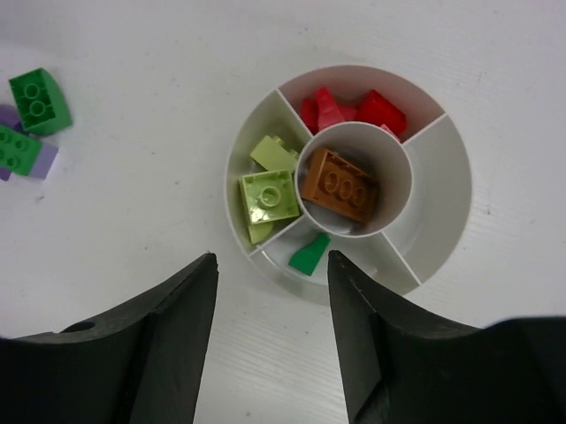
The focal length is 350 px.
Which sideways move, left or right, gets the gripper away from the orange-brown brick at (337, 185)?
left
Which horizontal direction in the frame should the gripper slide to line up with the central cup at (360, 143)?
right
